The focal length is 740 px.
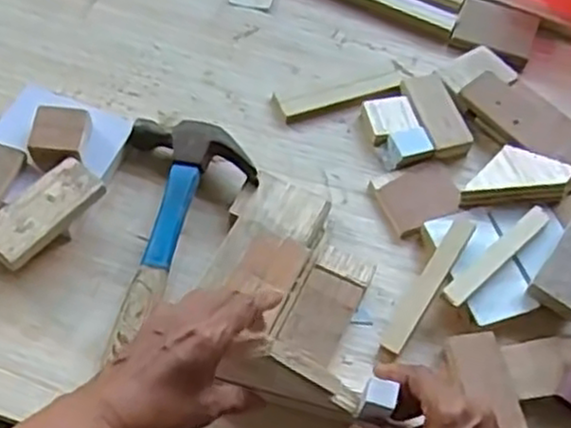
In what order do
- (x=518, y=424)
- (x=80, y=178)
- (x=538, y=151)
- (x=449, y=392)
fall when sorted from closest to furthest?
(x=449, y=392)
(x=518, y=424)
(x=80, y=178)
(x=538, y=151)

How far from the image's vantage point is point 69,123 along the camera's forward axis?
0.577 meters

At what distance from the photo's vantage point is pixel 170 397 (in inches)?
15.92

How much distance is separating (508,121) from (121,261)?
0.337 m

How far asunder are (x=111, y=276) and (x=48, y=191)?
0.254 feet

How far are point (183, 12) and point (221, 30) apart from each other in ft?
0.137

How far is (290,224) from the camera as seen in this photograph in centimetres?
56.4

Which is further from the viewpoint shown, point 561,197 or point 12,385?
point 561,197

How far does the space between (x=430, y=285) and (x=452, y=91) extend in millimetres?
193

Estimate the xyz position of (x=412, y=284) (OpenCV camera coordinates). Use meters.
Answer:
(0.094, 0.052, 0.549)

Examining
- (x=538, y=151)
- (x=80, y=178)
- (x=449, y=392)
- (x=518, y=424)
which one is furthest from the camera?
(x=538, y=151)

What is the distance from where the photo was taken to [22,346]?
1.681 ft

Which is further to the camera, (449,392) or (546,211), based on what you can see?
(546,211)

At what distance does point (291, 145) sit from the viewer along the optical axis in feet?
2.053

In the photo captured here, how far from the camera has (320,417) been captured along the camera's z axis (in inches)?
19.34

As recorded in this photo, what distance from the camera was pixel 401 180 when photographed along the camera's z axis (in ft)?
1.989

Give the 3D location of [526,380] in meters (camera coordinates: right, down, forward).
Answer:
(0.165, 0.114, 0.510)

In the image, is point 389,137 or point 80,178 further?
point 389,137

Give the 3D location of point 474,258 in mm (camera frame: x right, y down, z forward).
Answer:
(140, 33, 551)

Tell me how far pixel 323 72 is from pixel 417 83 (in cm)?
8.4

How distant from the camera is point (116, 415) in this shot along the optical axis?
38.6 centimetres

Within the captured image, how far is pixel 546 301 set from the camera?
0.537 m

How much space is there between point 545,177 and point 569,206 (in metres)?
0.030
